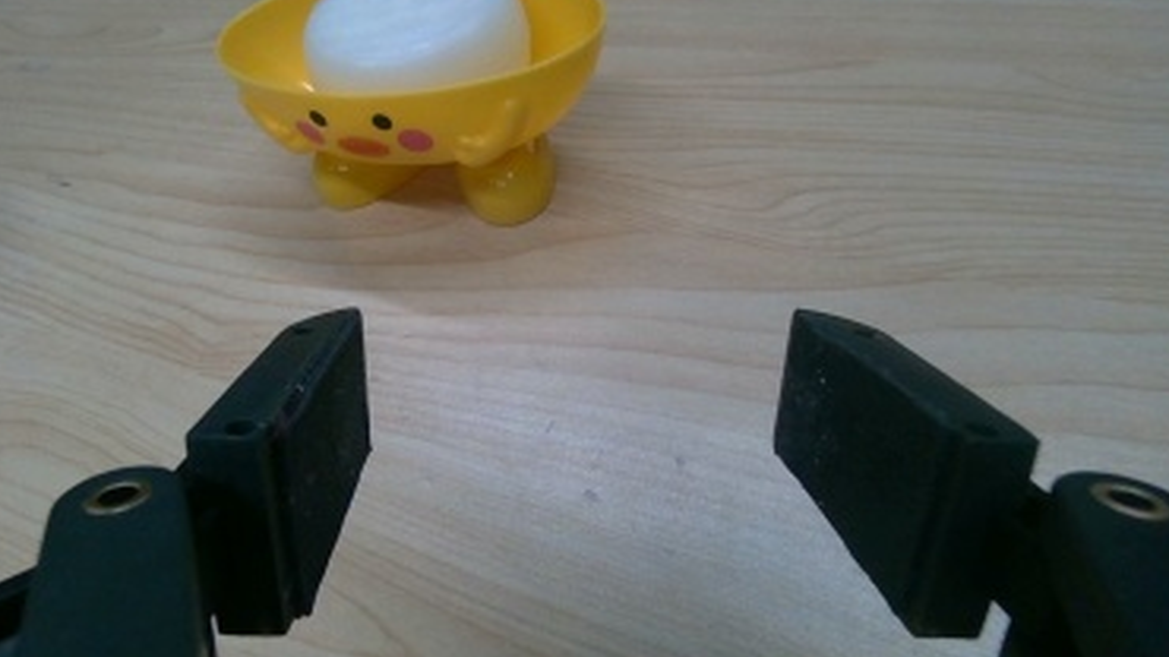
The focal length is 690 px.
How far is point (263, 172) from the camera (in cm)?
26.8
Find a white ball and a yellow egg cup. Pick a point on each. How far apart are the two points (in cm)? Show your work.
White ball: pixel (418, 26), depth ≈ 18.7 cm
Yellow egg cup: pixel (475, 124), depth ≈ 18.6 cm
Difference in the image plane ≈ 3.1 cm
Depth difference = 18.7 - 18.6 = 0.1 cm
Total distance = sqrt(difference in the image plane^2 + depth difference^2) = sqrt(3.1^2 + 0.1^2) = 3.1 cm
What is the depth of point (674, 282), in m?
0.197
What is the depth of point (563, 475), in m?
0.168
